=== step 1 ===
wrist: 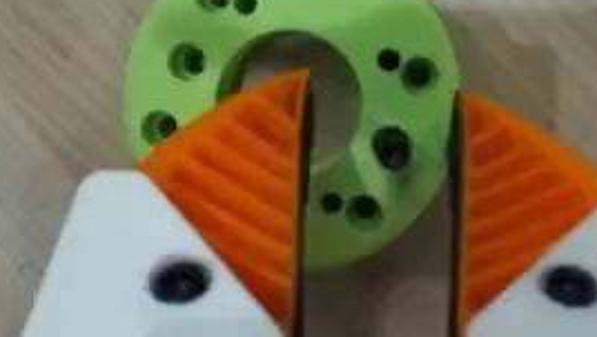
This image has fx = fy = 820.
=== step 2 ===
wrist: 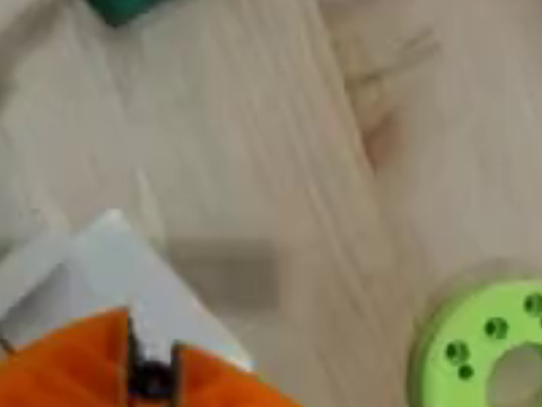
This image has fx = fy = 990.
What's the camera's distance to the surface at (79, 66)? 40.1 centimetres.
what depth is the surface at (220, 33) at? 41.7 centimetres.
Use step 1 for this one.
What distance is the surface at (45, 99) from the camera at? 24.4 centimetres.
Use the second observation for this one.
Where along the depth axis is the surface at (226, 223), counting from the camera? 41.4 centimetres.
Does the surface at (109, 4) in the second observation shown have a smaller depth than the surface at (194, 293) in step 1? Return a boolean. False
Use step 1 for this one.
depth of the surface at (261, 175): 17.1 centimetres.
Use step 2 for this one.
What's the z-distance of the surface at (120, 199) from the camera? 40.3 centimetres.
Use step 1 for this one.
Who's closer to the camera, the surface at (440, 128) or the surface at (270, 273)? The surface at (270, 273).
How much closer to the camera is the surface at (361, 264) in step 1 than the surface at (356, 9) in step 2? 19.9 centimetres.
